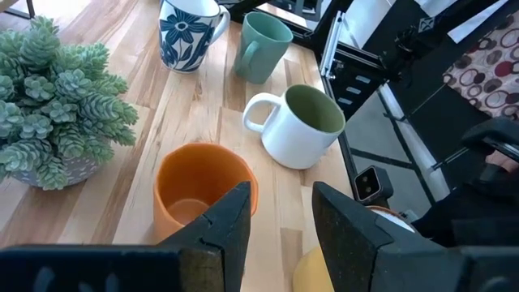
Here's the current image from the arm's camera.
Query: If a tape measure were stretched from the flower-pattern mug near [193, 19] to the white mug near [302, 128], which way would it unroll in the image, right or left?
Result: right
Query: Someone behind the camera has a finger on the flower-pattern mug near [193, 19]. Should I tell them to slide it right or left to reach the white mug near [302, 128]?
Result: right
Query: Should the photographer's focus distance for the green mug near [260, 62] be set farther or nearer compared with that for the orange mug near [203, 169]?
Result: farther
